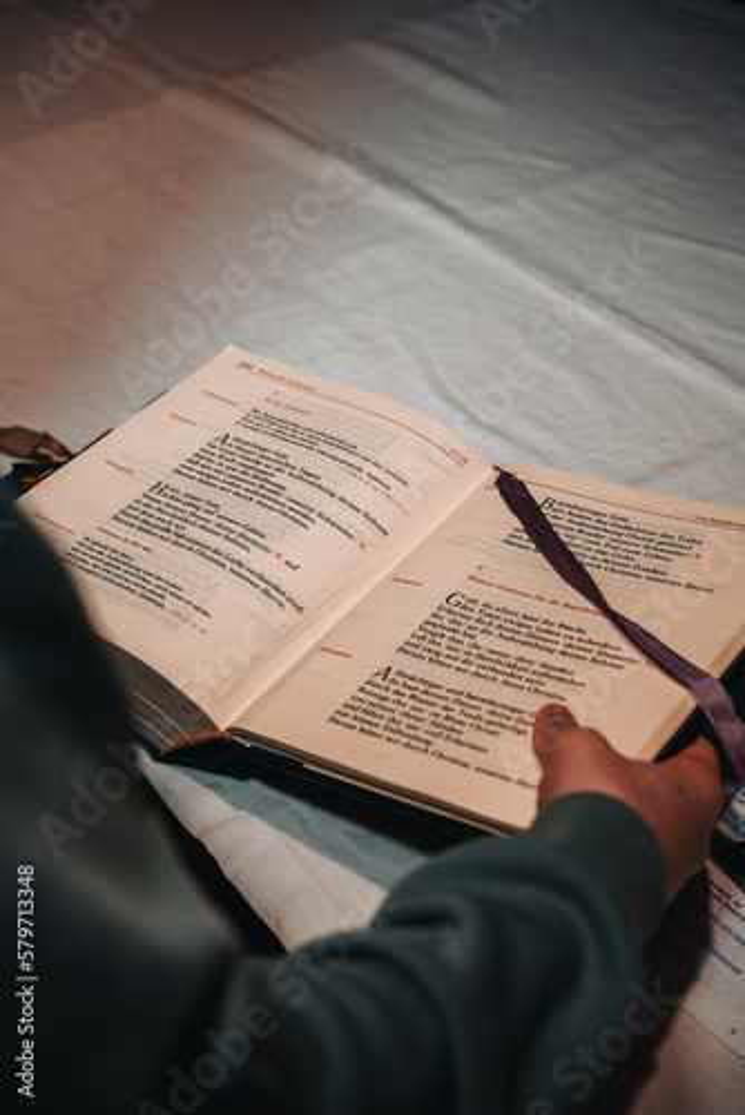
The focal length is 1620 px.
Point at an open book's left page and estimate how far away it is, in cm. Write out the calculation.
Location: (242, 527)
Edge pixels: (94, 616), (433, 420)
Apparent size = sqrt((433 - 94)^2 + (616 - 420)^2) = 392 px
Real size ≈ 17.5 cm
Distance = focal length * real size / apparent size = 1620 * 17.5 / 392 = 72.3 cm
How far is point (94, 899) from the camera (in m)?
0.453
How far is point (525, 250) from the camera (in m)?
0.957
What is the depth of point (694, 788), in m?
0.599
